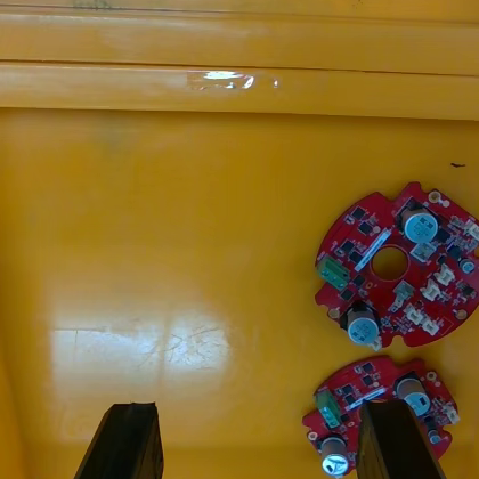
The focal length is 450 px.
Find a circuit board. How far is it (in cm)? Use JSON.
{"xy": [444, 279], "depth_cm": 24.0}
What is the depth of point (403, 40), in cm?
14.9
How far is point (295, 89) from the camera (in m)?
0.154
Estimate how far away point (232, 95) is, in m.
0.154
